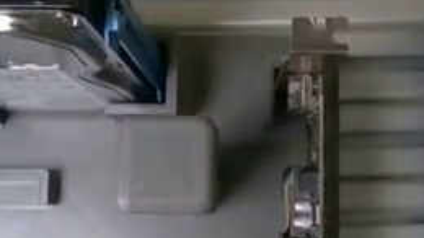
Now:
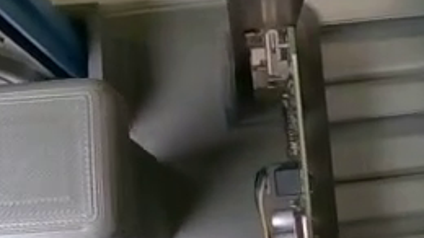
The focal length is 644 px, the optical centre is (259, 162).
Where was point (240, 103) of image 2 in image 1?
[275, 116]
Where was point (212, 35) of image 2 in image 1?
[260, 61]
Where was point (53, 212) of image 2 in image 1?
[177, 194]
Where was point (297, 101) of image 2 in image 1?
[320, 125]
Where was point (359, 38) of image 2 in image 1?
[369, 68]
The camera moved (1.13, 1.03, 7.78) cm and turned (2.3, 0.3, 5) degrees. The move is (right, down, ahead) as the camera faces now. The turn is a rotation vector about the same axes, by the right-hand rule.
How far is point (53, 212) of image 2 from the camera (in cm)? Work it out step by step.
Match in image 1: (177, 194)
Lens distortion: small
Without the rotation = (177, 194) rotated by (-2.3, -0.3, -5) degrees = (178, 227)
Disparity in x = 178 − 53 = 125 px
Pixels from centre = 178 − 259 = -81 px
Depth = (focal length × move right − pixels from centre × move ahead) / disparity = (644 × 1.13 − (-81) × 7.78) / 125 = (727.72 − (-630.18)) / 125 = 1357.9 / 125 = 10.9 cm
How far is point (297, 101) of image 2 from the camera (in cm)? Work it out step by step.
Match in image 1: (320, 125)
Lens distortion: small
Without the rotation = (320, 125) rotated by (-2.3, -0.3, -5) degrees = (314, 146)
Disparity in y = 146 − 101 = 45 px
Pixels from centre = 146 − 162 = -16 px
Depth = (focal length × move down − pixels from centre × move ahead) / disparity = (644 × 1.03 − (-16) × 7.78) / 45 = (663.32 − (-124.48)) / 45 = 787.8 / 45 = 17.5 cm
